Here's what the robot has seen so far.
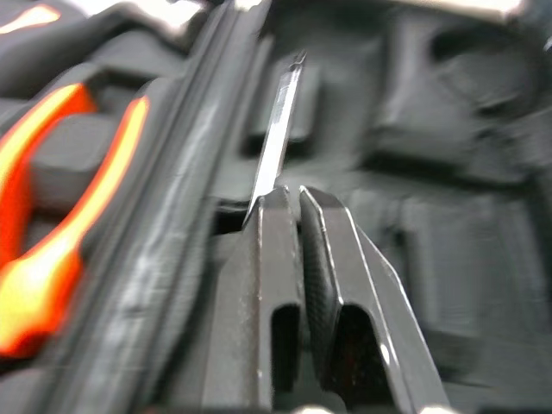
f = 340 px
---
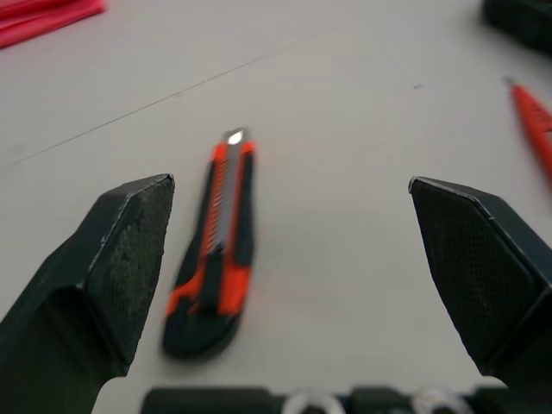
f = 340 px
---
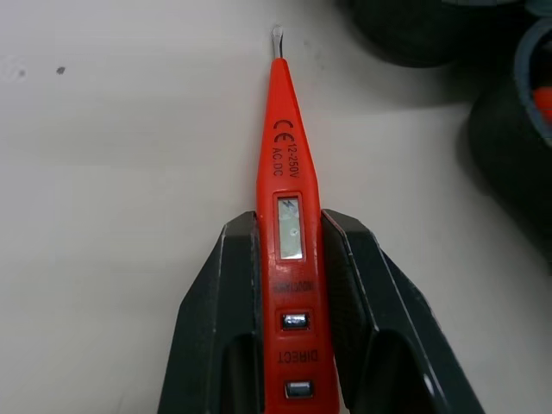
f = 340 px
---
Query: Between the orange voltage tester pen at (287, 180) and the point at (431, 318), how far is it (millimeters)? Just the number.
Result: 49
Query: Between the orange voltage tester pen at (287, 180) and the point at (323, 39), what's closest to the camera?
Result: orange voltage tester pen at (287, 180)
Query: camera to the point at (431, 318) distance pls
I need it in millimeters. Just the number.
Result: 60
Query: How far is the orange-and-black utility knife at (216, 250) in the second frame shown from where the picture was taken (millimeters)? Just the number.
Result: 177
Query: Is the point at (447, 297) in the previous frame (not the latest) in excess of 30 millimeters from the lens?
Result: Yes.
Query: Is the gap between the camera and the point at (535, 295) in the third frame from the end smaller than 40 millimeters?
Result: No.
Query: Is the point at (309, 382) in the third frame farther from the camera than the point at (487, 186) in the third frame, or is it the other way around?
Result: point at (487, 186) in the third frame
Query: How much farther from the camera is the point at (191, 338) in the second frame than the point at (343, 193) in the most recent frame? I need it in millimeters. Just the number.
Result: 46
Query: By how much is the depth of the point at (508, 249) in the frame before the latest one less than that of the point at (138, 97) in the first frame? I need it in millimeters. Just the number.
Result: 69
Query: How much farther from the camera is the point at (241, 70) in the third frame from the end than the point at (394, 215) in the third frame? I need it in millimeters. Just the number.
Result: 32
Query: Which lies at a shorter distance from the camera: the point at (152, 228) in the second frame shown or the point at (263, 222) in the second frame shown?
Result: point at (152, 228) in the second frame shown
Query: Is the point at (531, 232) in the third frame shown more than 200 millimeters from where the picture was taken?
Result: No.
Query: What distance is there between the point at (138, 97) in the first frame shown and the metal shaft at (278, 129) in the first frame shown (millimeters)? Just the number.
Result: 55
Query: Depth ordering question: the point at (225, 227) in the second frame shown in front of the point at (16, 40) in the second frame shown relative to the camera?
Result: Yes.
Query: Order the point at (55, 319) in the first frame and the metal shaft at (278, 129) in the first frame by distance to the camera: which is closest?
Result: point at (55, 319) in the first frame
